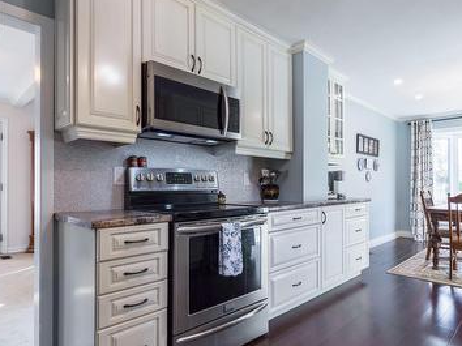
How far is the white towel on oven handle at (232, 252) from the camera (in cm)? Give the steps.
Edge pixels: (230, 221), (230, 276)
Real size: about 35.3 cm
Apparent size = 276 - 221 = 55 px
Focal length: about 320 px
Depth = focal length * real size / apparent size = 320 * 35.3 / 55 = 205.4 cm
